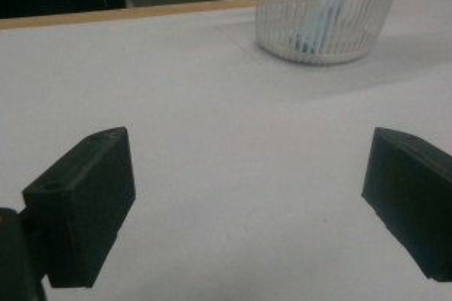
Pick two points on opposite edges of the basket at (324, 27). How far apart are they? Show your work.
Physical size ≈ 12.1 cm
Opposite edges: (255, 29), (382, 29)
Apparent size = 382 - 255 = 127 px
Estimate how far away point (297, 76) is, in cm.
28.0
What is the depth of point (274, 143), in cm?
20.9
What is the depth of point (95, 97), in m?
0.234
